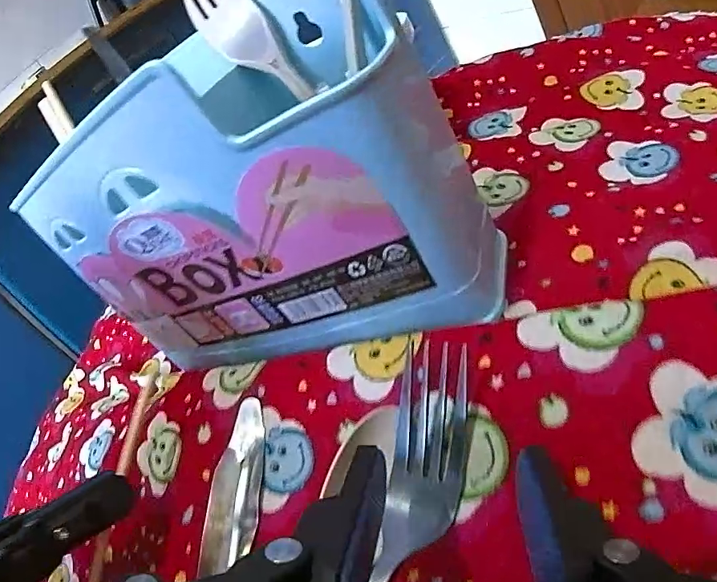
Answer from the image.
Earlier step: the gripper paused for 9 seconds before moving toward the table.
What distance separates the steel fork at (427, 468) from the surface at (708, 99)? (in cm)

22.6 cm.

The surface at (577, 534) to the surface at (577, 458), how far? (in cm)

4.4 cm.

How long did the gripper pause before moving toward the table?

9 seconds

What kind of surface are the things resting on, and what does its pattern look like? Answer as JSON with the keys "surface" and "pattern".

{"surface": "table covered with a red cloth", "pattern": "smiling cartoon flowers and small colorful dots"}

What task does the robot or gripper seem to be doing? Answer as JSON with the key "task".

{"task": "picking up utensils, likely to put them in the holder"}

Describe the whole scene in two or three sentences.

A light blue plastic box with a pink label reading "Box" stands on a bright red flowery tablecloth, with a few utensils sticking out of it. In front of it lie a fork, a spoon, a knife-like utensil and a thin brown stick. Dark gripper fingers reach in from the bottom of the view.

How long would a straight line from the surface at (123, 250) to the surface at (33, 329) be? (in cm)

54.9 cm.

